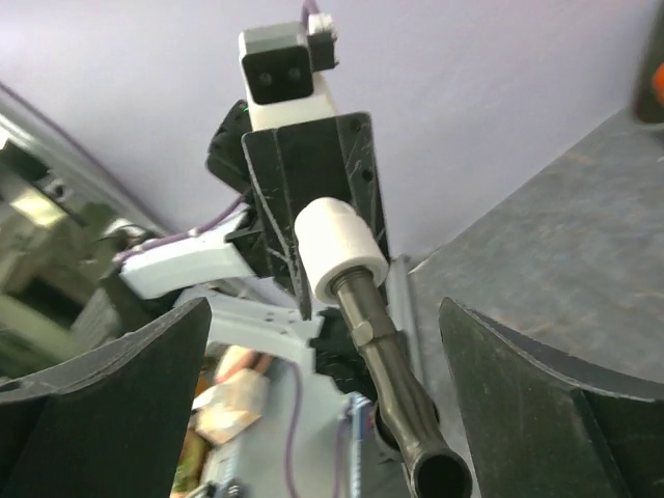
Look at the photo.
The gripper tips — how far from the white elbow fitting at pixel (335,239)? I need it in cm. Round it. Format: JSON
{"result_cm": 5}
